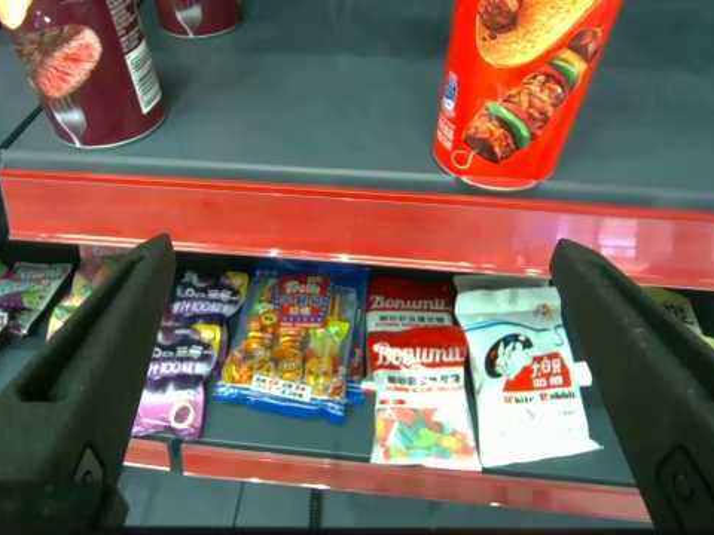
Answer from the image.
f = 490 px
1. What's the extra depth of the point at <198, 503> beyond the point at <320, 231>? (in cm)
By about 58.7 cm.
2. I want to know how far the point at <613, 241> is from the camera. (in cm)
Roughly 25.1 cm from the viewpoint.
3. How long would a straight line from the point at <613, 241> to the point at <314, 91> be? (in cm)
Estimated: 19.5 cm.
